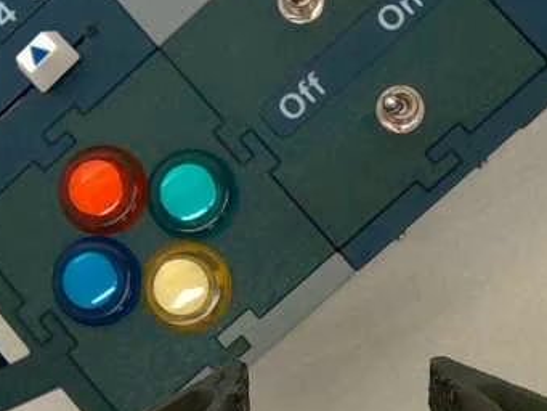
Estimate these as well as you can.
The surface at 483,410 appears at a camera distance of 4 inches.
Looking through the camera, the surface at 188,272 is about 10 inches away.
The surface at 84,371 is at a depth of 10 inches.
